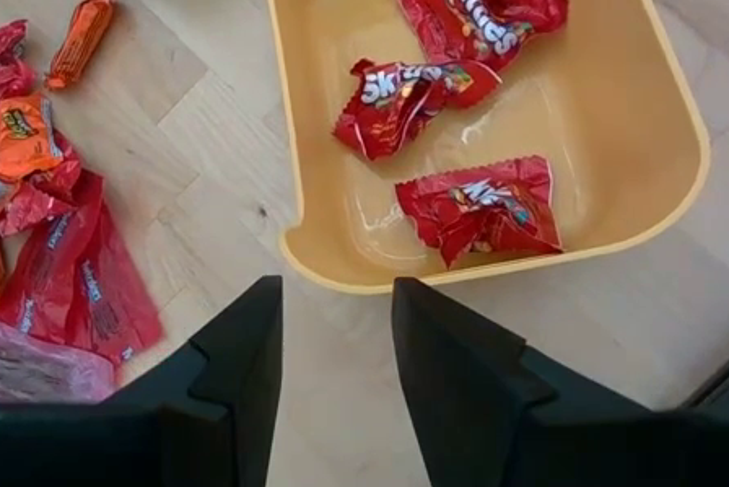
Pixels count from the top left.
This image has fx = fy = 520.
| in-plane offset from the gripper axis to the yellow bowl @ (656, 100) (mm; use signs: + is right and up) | (115, 26) |
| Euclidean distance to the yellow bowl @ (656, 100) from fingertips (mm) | 145 |
